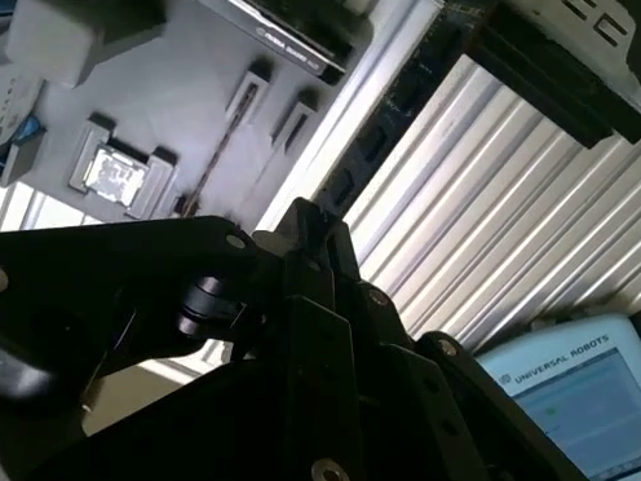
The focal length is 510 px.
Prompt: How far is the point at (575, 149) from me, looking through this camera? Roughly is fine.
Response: 37cm

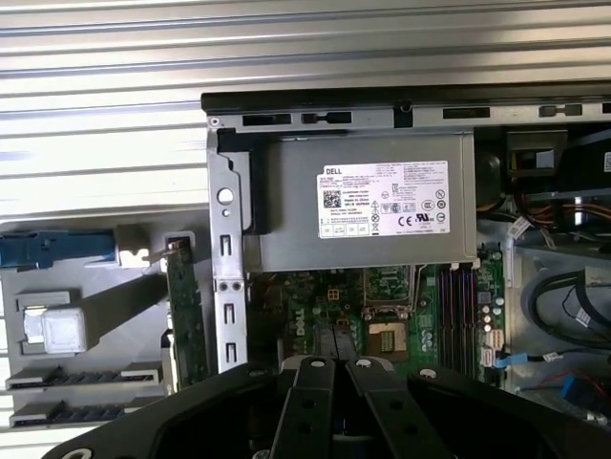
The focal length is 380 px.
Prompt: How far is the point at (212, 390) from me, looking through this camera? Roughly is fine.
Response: 10cm

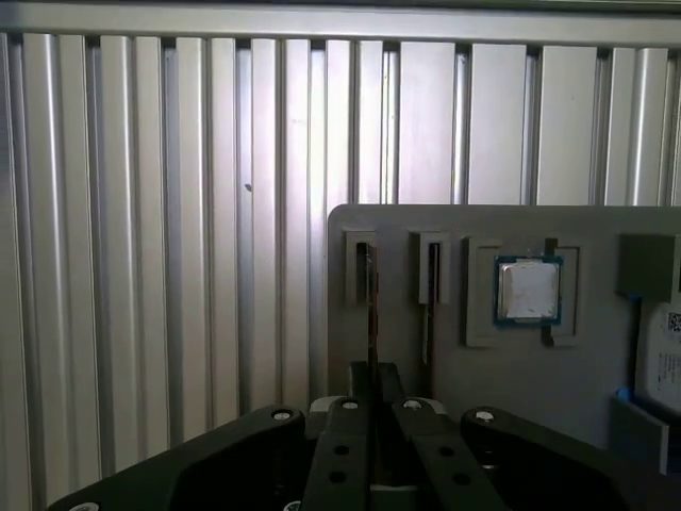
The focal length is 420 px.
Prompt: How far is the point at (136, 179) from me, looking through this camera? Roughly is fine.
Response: 23cm

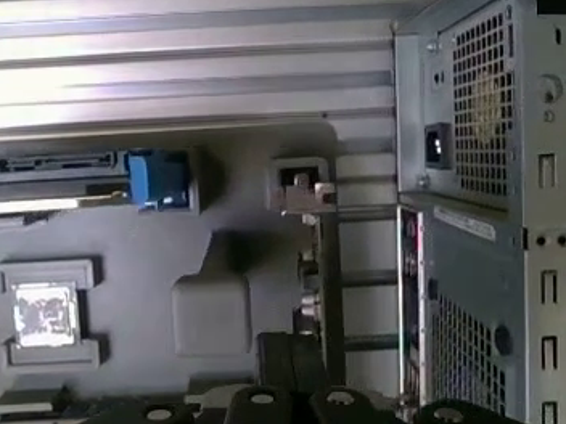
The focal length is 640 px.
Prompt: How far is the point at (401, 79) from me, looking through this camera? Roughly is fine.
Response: 37cm

